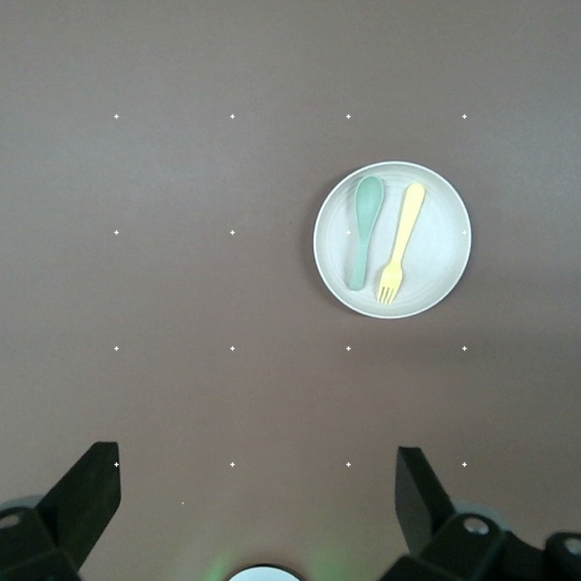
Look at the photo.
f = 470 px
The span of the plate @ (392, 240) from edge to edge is 0.207 m.
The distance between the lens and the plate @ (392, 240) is 0.619 m.
